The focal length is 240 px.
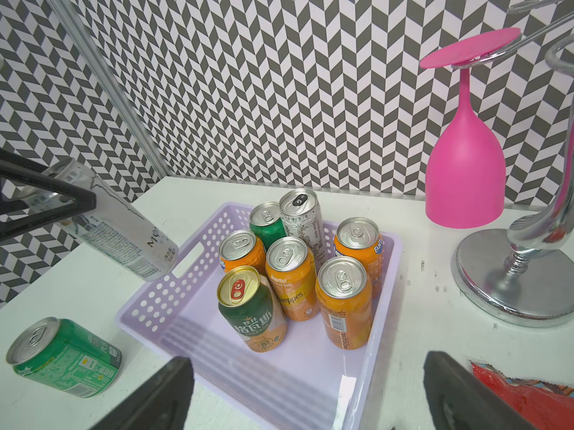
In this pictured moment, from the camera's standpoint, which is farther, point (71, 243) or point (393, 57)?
point (71, 243)

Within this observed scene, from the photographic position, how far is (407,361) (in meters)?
0.291

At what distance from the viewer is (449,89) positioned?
1.242ft

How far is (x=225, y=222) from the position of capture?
1.612ft

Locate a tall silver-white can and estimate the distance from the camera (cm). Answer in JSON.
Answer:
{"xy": [117, 223], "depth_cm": 25.0}

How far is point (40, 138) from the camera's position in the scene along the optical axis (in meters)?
0.583

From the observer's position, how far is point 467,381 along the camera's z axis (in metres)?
0.070

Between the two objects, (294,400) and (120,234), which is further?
(294,400)

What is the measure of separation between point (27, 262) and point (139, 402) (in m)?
0.768

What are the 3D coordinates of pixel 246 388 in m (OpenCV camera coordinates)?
(-0.052, 0.211, 0.305)

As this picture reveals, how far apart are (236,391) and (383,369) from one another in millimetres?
189

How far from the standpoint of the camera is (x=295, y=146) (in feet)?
1.839

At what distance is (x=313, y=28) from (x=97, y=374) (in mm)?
586

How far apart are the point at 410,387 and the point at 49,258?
32.18 inches

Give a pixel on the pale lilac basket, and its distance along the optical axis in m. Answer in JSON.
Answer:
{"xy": [154, 297], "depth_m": 0.384}

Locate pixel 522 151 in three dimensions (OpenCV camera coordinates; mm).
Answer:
(378, -96, 383)

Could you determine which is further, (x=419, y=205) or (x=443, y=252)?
(x=419, y=205)

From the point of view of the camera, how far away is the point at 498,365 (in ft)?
0.883

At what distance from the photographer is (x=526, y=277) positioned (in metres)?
0.315
